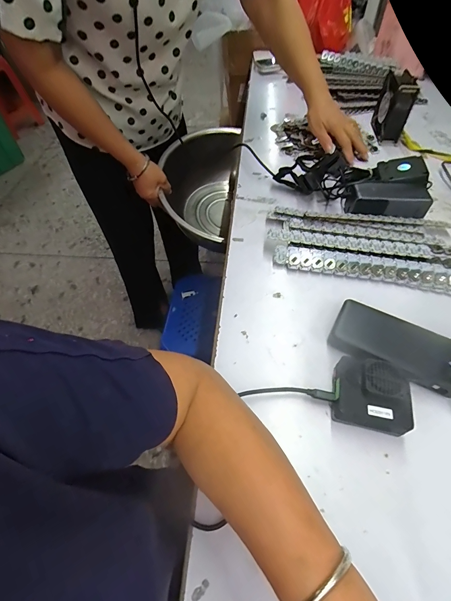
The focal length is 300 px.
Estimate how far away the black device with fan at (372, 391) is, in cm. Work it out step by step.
Edge pixels: (331, 404), (412, 404)
Real size ~ 9.3 cm
Size in pixels = 412 - 331 = 81 px
Depth = focal length * real size / size in pixels = 300 * 9.3 / 81 = 34.4 cm
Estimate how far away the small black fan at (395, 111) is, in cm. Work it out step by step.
Edge pixels: (406, 70), (380, 143)
Real size ~ 18.3 cm
Size in pixels = sqrt((406 - 380)**2 + (143 - 70)**2) = 77 px
Depth = focal length * real size / size in pixels = 300 * 18.3 / 77 = 71.3 cm
